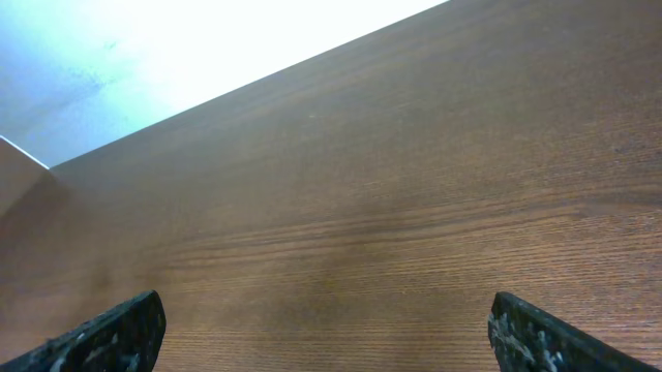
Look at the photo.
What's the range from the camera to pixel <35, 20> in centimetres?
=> 62.5
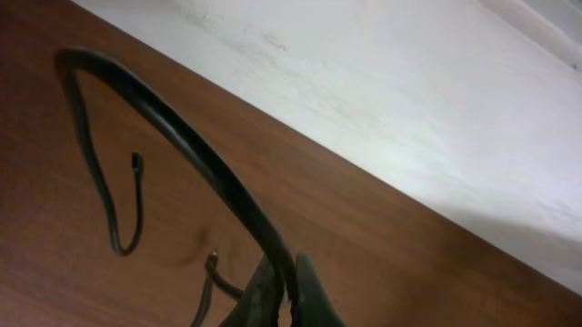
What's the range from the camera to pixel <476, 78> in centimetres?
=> 34.8
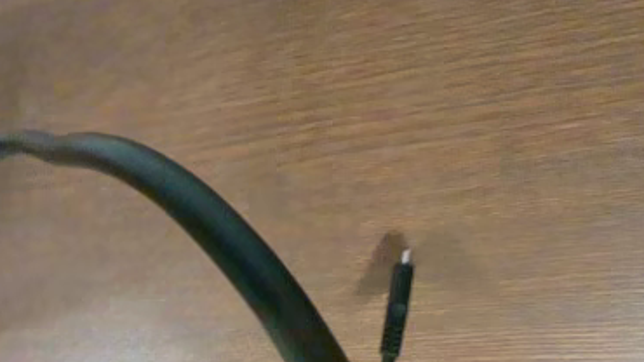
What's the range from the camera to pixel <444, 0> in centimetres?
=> 24.2
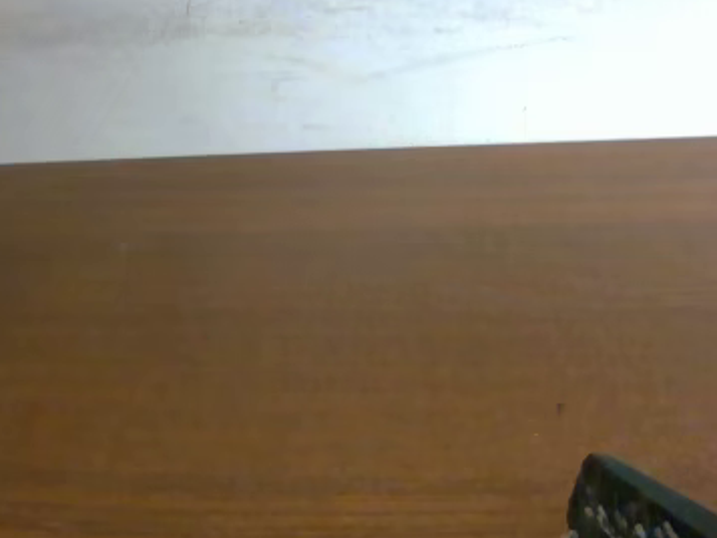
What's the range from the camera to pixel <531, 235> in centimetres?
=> 48.8
